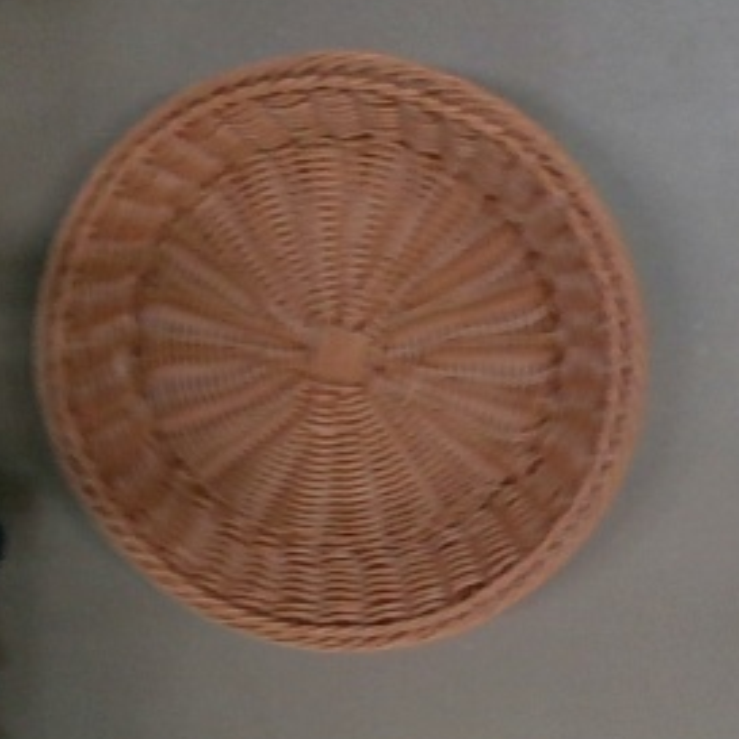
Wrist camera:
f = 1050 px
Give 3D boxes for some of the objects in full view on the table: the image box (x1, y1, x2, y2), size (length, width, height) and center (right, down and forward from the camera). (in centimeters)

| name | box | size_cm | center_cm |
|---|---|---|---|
| round wicker basket | [35, 54, 644, 650] | [28.4, 28.2, 5.4] | [-1.4, -0.4, 52.8] |

